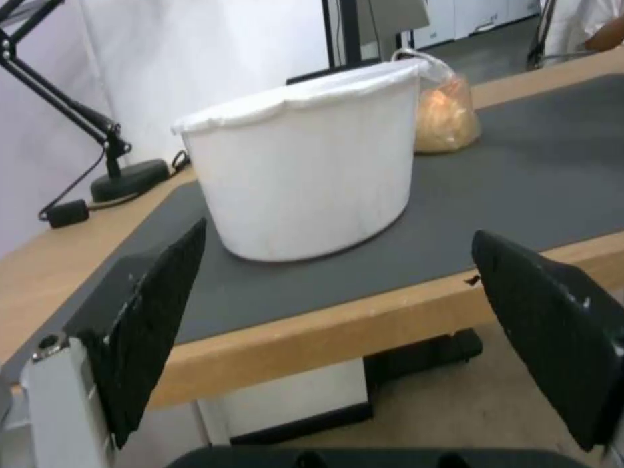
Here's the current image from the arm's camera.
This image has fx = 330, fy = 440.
Which of the bowl @ <306, 174> and the bun bag @ <447, 115> is the camera farther from?
Answer: bun bag
what depth is the surface at <560, 166> at
Measure in m. Leave out the unit.
Answer: 0.299
Please report the distance between the lens and the surface at <601, 33>. Measure in m. Leave out the unit.
Answer: 1.617
For this photo, is the surface at <569, 404> or the surface at <286, 140> closer to the camera?
Answer: surface at <569, 404>
